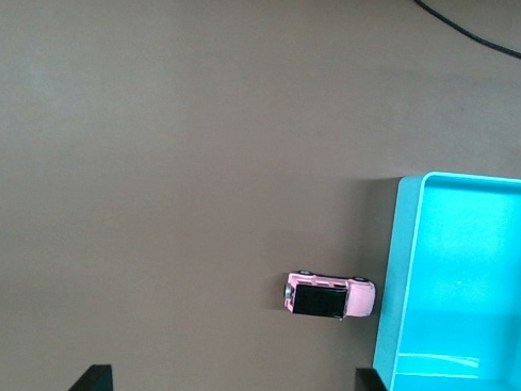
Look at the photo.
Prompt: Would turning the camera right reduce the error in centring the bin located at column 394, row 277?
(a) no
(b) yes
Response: (b) yes

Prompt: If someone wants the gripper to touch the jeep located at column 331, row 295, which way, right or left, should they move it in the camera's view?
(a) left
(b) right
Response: (b) right

